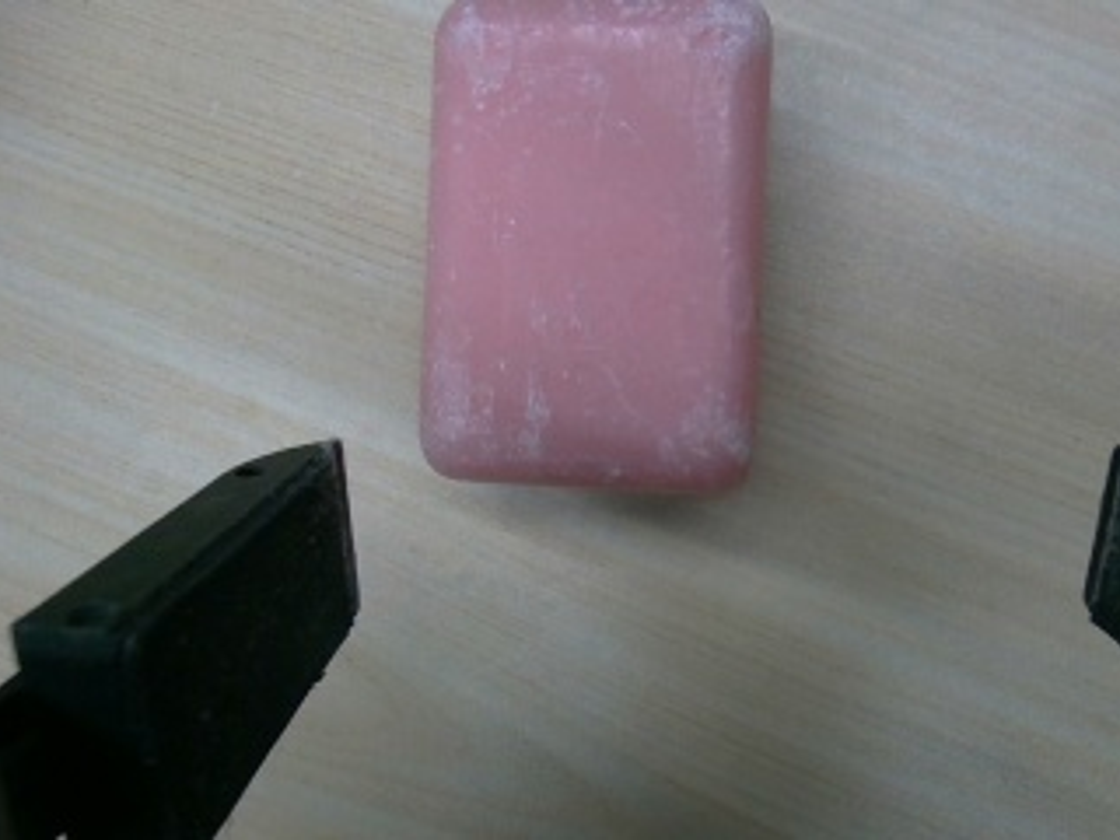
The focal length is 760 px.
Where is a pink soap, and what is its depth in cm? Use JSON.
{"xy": [600, 96], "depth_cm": 11.3}
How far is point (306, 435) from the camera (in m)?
0.152
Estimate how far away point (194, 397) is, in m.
0.155
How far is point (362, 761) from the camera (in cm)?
15.2
